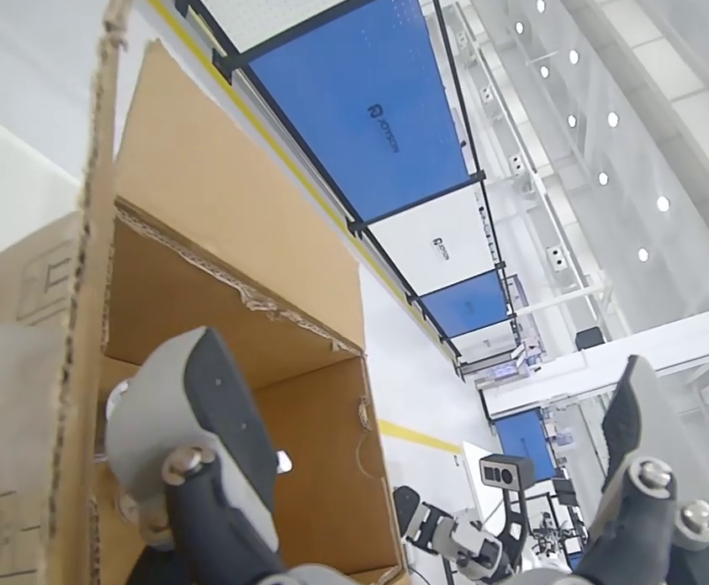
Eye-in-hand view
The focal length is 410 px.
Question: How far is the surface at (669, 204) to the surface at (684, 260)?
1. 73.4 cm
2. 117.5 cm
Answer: 2

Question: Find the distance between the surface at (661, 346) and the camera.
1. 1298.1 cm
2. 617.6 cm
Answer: 2

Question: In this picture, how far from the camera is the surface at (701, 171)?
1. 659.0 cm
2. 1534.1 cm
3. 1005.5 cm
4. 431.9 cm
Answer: 1

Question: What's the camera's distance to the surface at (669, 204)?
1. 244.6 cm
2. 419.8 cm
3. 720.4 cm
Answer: 3

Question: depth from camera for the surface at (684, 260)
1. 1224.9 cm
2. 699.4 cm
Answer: 2

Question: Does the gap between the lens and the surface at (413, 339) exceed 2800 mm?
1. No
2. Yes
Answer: 2

